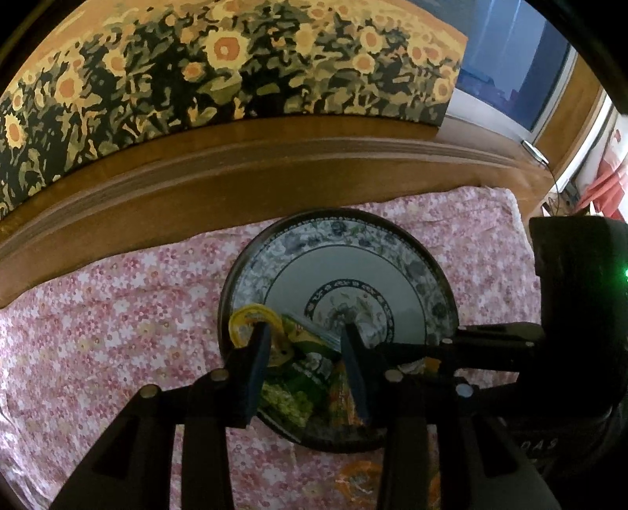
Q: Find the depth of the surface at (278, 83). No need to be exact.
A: Approx. 0.14 m.
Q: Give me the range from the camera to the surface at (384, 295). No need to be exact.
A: Approx. 0.18 m.
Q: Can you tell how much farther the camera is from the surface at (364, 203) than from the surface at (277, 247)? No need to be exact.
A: Approx. 0.03 m.
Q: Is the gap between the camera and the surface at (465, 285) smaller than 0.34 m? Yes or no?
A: Yes.
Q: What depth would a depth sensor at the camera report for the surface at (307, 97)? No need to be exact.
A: Approx. 0.15 m.
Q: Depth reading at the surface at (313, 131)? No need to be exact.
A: Approx. 0.16 m.
